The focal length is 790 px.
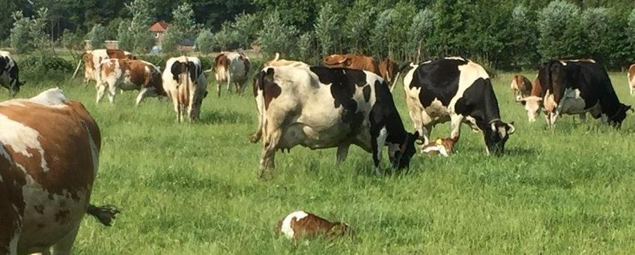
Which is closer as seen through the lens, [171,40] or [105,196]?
[105,196]

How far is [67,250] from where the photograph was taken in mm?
5070

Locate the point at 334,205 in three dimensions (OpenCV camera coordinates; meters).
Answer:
(0.19, 0.86, 8.66)

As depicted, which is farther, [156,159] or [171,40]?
[171,40]

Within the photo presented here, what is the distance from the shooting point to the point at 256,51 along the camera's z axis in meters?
68.0

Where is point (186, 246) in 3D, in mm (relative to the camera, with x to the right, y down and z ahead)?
(-1129, 1025, 6801)

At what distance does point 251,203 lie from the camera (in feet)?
28.6

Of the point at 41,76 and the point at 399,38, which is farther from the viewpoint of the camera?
the point at 399,38

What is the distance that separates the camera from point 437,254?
21.9ft

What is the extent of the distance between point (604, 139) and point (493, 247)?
8.98m

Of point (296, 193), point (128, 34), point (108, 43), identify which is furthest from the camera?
point (108, 43)

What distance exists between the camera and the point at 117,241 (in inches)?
273

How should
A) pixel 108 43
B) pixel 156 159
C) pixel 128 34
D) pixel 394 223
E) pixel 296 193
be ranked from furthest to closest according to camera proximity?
1. pixel 108 43
2. pixel 128 34
3. pixel 156 159
4. pixel 296 193
5. pixel 394 223

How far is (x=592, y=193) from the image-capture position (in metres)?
9.55

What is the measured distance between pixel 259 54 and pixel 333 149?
4495cm

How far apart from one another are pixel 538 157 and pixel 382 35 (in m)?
40.9

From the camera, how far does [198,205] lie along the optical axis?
8.60 meters

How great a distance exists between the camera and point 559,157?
40.7 feet

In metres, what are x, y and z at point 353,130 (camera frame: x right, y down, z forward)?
(0.51, 0.04, 11.10)

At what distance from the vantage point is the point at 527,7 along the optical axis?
6072 cm

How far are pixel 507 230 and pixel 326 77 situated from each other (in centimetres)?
425

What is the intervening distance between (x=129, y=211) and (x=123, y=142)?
574cm

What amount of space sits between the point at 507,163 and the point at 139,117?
936cm
